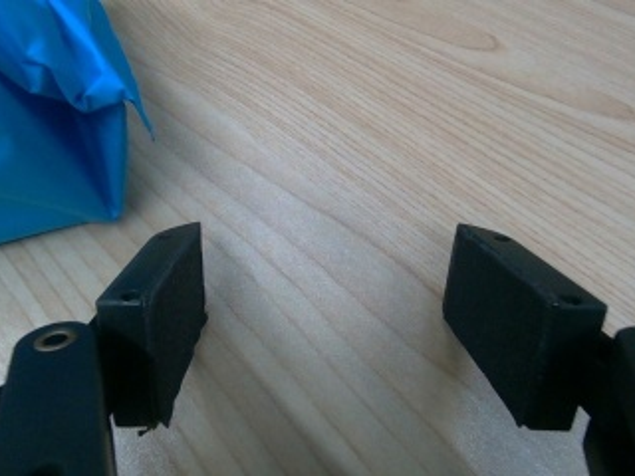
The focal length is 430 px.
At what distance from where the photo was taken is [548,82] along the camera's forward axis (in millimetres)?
153

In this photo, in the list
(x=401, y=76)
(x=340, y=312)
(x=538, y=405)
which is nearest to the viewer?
(x=538, y=405)

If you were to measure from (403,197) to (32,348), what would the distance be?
9.7 cm

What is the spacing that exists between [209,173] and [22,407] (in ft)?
0.281

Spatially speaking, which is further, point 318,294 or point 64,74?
point 318,294

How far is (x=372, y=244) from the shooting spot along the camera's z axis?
117 mm

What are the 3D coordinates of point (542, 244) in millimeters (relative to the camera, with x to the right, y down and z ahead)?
(60, 2, 121)

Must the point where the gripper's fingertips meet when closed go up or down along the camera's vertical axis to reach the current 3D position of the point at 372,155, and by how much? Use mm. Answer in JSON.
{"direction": "up", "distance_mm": 31}

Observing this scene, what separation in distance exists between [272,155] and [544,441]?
3.87 inches

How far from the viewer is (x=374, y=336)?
0.105 meters

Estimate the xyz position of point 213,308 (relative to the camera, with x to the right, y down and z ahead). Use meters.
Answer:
(-0.026, 0.018, 0.105)

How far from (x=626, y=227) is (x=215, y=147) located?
0.390 ft

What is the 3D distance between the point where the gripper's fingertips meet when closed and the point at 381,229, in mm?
21

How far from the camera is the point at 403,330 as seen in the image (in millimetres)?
106

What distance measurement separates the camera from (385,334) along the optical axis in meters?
0.105

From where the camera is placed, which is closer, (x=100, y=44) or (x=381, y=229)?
(x=100, y=44)

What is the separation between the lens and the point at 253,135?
0.133 metres

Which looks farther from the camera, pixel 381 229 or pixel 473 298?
pixel 381 229

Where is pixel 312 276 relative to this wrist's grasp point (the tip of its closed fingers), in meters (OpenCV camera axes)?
(-0.001, 0.004, -0.001)

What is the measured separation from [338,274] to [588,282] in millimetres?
64

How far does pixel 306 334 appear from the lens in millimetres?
104

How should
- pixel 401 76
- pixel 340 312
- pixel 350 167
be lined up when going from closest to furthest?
pixel 340 312 → pixel 350 167 → pixel 401 76

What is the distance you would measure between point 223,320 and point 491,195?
0.083 meters

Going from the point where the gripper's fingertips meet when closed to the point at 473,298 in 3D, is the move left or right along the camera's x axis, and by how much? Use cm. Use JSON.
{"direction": "right", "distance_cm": 2.9}

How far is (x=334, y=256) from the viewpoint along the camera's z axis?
11.5cm

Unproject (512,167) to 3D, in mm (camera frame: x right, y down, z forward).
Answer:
(58, -21, 133)

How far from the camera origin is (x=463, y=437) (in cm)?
9.5
